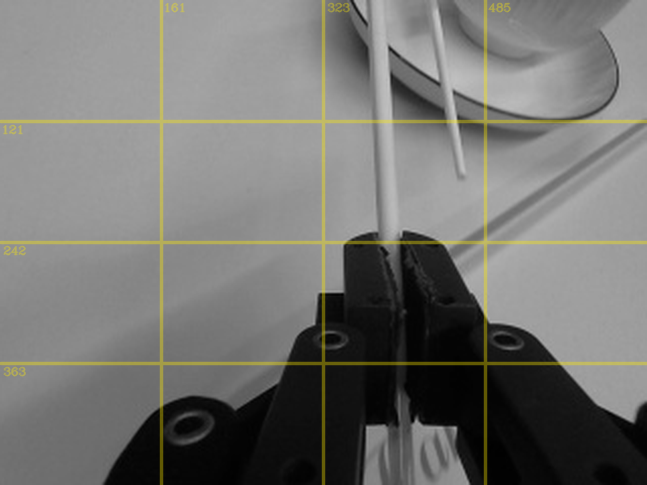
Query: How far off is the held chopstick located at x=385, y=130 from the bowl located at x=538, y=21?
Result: 0.170 m
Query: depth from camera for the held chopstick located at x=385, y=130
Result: 0.127 m
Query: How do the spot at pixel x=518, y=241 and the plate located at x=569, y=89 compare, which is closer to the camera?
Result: The spot at pixel x=518, y=241
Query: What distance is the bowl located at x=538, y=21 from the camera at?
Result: 0.232 m
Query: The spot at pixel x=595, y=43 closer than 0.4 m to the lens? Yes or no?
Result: Yes
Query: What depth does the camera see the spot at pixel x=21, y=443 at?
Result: 0.139 m
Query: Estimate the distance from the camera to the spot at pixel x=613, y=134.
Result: 0.281 m
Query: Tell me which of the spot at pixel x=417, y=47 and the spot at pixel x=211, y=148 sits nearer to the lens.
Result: The spot at pixel x=211, y=148
